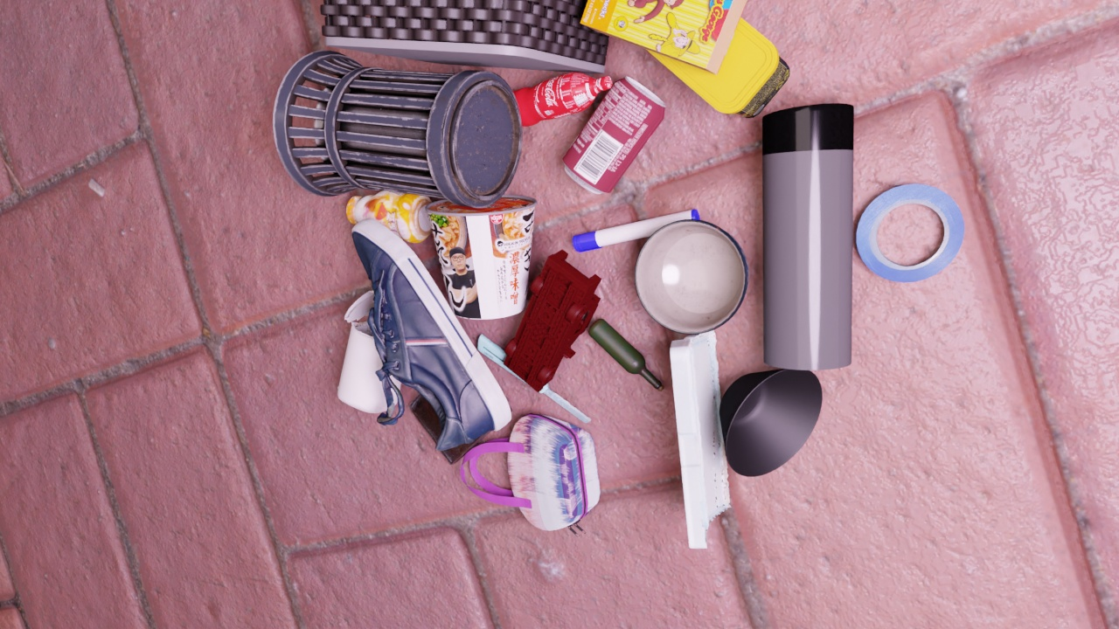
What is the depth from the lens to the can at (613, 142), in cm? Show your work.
Edges: (648, 89), (579, 184)
True size parallel to the image plane ≈ 12.4 cm
Size in pixels = √((648 − 579)² + (184 − 89)²) = 117 px
Focal length ≈ 800 px
Depth = focal length × true size / size in pixels = 800 × 12.4 / 117 = 84.8 cm
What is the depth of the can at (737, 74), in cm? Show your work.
Edges: (649, 51), (789, 74)
True size parallel to the image plane ≈ 13.6 cm
Size in pixels = √((789 − 649)² + (74 − 51)²) = 142 px
Depth = focal length × true size / size in pixels = 800 × 13.6 / 142 = 76.6 cm
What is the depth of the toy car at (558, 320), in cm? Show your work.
Edges: (577, 269), (523, 380)
True size parallel to the image plane ≈ 13.8 cm
Size in pixels = √((577 − 523)² + (380 − 269)²) = 123 px
Depth = focal length × true size / size in pixels = 800 × 13.8 / 123 = 89.8 cm
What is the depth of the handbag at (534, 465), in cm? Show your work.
Edges: (460, 472), (597, 472)
True size parallel to the image plane ≈ 16.3 cm
Size in pixels = 597 − 460 = 137 px
Depth = focal length × true size / size in pixels = 800 × 16.3 / 137 = 95.2 cm
